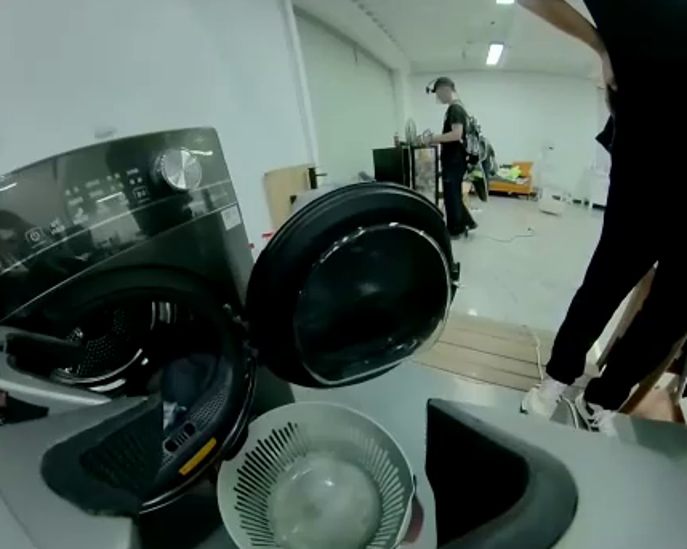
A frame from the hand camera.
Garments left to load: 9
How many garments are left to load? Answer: 9 garments
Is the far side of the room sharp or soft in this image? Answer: The far side of the room looks soft and lacks fine detail.
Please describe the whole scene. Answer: A dark front-loading laundry machine stands open on the left, with some dark fabric inside its drum and a pale slotted basket in front of it. Parts of a gripper show along the bottom edge. Behind them is a white-walled room with a pale floor, where people in dark clothes are standing.
Compute the depth of pixel (503, 221) in camera coordinates. Round it. Reply in plain English. Answer: Pixel (503, 221) lies at roughly 11 feet from the camera.
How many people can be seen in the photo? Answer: Two people can be seen.
